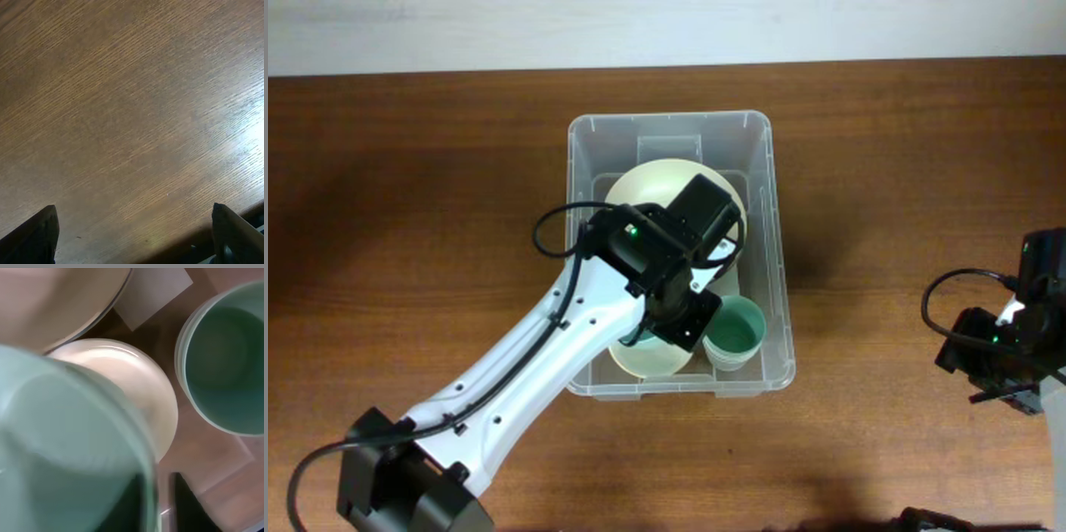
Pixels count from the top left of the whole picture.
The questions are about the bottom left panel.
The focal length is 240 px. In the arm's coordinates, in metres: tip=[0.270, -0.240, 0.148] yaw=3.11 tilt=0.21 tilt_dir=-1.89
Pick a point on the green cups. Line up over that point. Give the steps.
Green cups: at (255, 349)
Where the gripper would land: (150, 405)
Gap right in the image ≈ 0.078 m
Gap up in the image ≈ 0.050 m
Image right, in the arm's axes = (cos(yaw), sin(yaw)) = (cos(3.11), sin(3.11)) = (-1.000, 0.032)
Image up, in the arm's axes = (-sin(yaw), cos(yaw)) = (-0.032, -1.000)
Move = gap right * image right + gap up * image up = 0.078 * (-1.000, 0.032) + 0.050 * (-0.032, -1.000) = (-0.080, -0.048) m
Target = tip + move = (0.270, -0.240) + (-0.080, -0.048) = (0.190, -0.288) m
Distance to move = sqrt((-0.080)^2 + (-0.048)^2) = 0.093 m
Already lined up (within 0.02 m)? 0.093 >= 0.02, so no
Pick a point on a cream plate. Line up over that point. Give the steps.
Cream plate: at (35, 304)
Where the gripper would land: (150, 405)
Gap right in the image ≈ -0.091 m
Gap up in the image ≈ 0.081 m
Image right, in the arm's axes = (cos(yaw), sin(yaw)) = (cos(3.11), sin(3.11)) = (-1.000, 0.032)
Image up, in the arm's axes = (-sin(yaw), cos(yaw)) = (-0.032, -1.000)
Move = gap right * image right + gap up * image up = -0.091 * (-1.000, 0.032) + 0.081 * (-0.032, -1.000) = (0.088, -0.084) m
Target = tip + move = (0.270, -0.240) + (0.088, -0.084) = (0.358, -0.324) m
Distance to move = sqrt(0.088^2 + (-0.084)^2) = 0.122 m
Already lined up (within 0.02 m)? 0.122 >= 0.02, so no
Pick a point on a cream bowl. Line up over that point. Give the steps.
Cream bowl: at (138, 378)
Where the gripper would land: (150, 405)
Gap right in the image ≈ -0.011 m
Gap up in the image ≈ 0.024 m
Image right, in the arm's axes = (cos(yaw), sin(yaw)) = (cos(3.11), sin(3.11)) = (-1.000, 0.032)
Image up, in the arm's axes = (-sin(yaw), cos(yaw)) = (-0.032, -1.000)
Move = gap right * image right + gap up * image up = -0.011 * (-1.000, 0.032) + 0.024 * (-0.032, -1.000) = (0.010, -0.024) m
Target = tip + move = (0.270, -0.240) + (0.010, -0.024) = (0.280, -0.264) m
Distance to move = sqrt(0.010^2 + (-0.024)^2) = 0.026 m
Already lined up (within 0.02 m)? 0.026 >= 0.02, so no
